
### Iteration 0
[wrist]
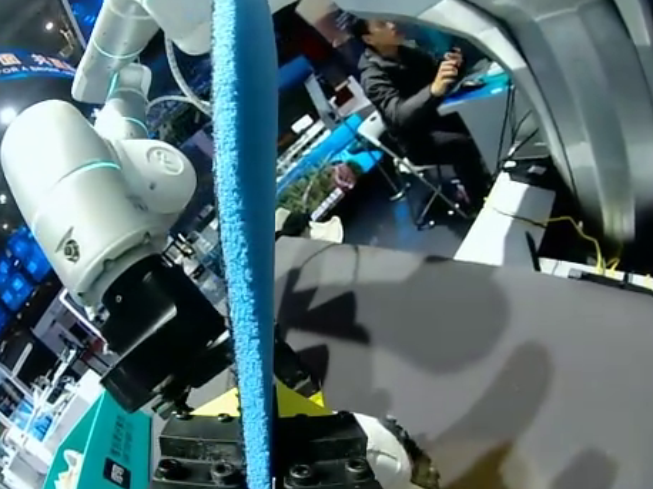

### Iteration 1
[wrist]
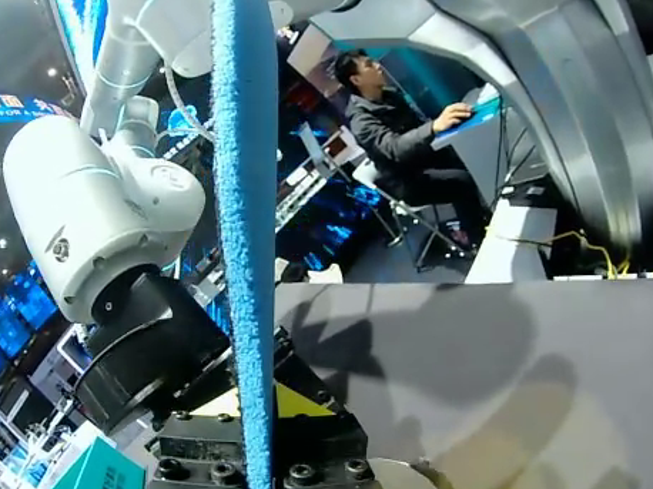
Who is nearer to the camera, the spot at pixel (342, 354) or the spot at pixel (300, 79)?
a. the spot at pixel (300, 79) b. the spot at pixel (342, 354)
b. the spot at pixel (342, 354)
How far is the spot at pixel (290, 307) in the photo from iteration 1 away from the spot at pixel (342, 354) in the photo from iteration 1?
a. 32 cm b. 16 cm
a. 32 cm
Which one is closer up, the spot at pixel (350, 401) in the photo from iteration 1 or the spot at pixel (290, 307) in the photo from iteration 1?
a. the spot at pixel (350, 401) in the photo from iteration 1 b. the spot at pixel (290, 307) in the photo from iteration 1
a. the spot at pixel (350, 401) in the photo from iteration 1
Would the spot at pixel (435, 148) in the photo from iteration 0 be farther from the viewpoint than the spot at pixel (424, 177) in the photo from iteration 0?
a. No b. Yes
a. No
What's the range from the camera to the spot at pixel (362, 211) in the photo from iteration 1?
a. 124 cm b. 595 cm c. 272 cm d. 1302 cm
c. 272 cm
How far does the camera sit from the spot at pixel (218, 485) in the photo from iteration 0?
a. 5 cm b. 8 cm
a. 5 cm
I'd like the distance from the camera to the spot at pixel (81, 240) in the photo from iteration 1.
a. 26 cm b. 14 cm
b. 14 cm
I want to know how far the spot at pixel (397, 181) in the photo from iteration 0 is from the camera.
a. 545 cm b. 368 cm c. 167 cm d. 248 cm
d. 248 cm
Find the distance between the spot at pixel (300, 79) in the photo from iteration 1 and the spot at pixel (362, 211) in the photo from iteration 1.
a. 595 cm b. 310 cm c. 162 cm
b. 310 cm
